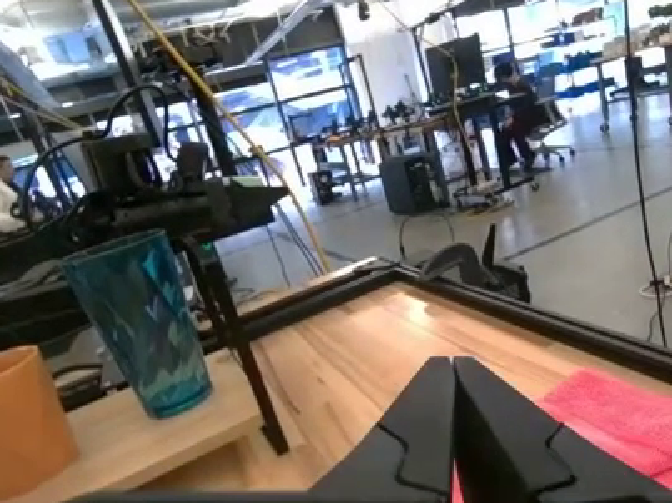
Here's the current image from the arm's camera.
The lateral offset of the teal tumbler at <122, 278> from the gripper fingertips is 244 mm to the left.
Getting the TCP in line with the pink cloth at <661, 432> takes 165 mm to the right and 168 mm down.
Moving straight along its axis, the tool tip reaches the level of the teal tumbler after 318 mm.
The forward distance from the fingertips along the gripper's pointing direction to the pink cloth at <661, 432> is 215 mm.
